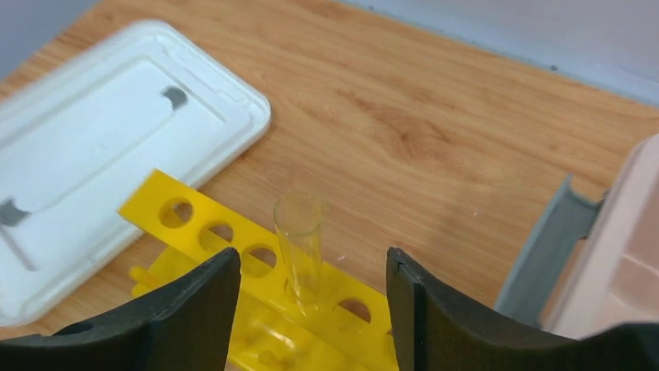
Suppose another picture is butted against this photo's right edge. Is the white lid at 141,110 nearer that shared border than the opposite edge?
no
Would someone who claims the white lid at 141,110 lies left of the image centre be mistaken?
no
